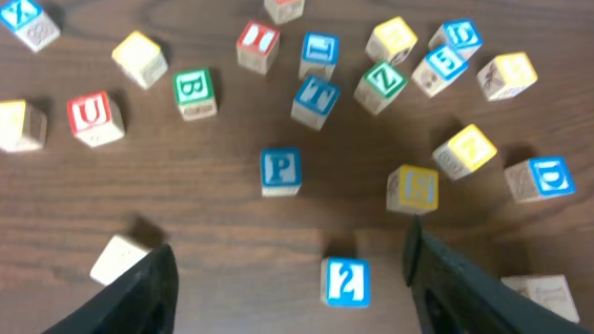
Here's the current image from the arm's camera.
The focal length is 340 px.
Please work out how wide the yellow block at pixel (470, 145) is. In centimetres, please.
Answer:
3.1 centimeters
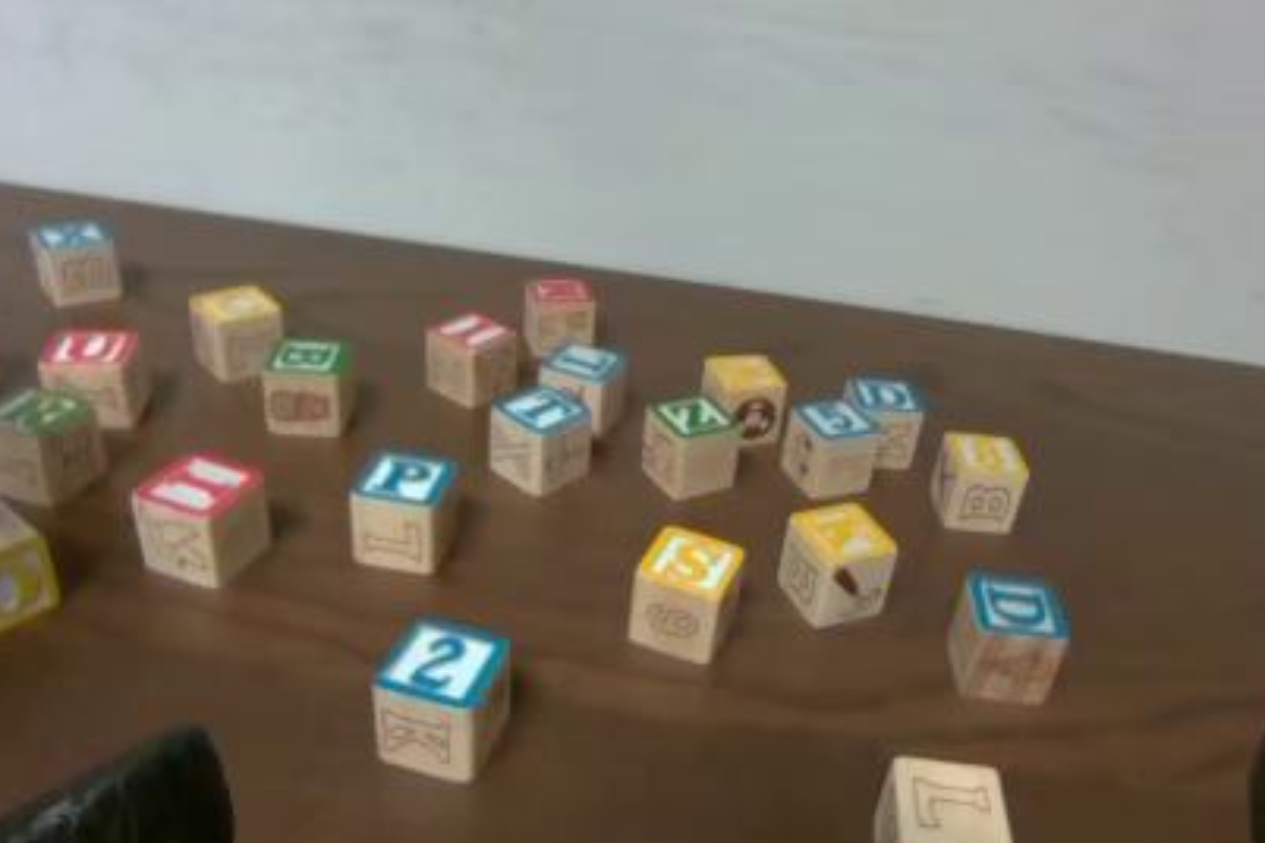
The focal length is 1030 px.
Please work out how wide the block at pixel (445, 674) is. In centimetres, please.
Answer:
3.9 centimeters
